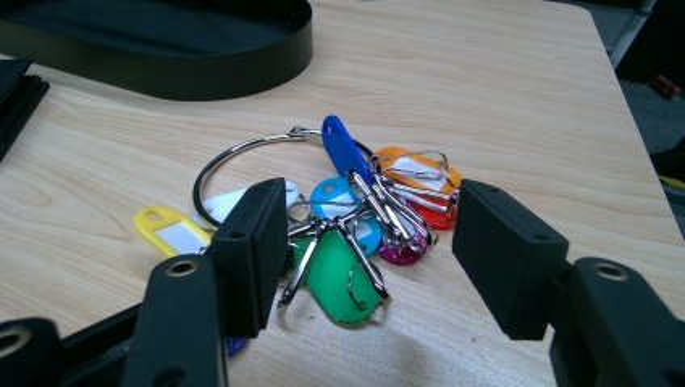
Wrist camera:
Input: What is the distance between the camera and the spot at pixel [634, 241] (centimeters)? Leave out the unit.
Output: 15.9
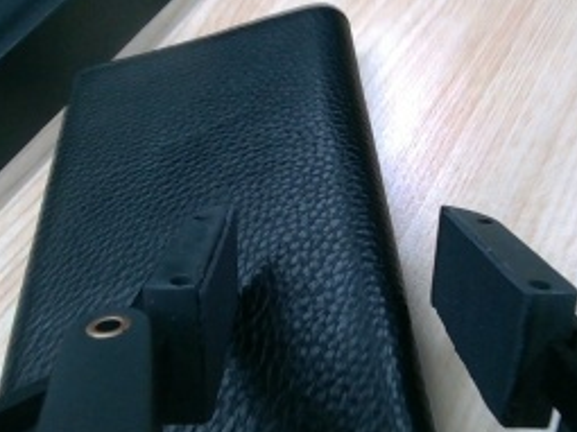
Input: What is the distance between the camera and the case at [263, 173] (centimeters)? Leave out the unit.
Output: 11.7
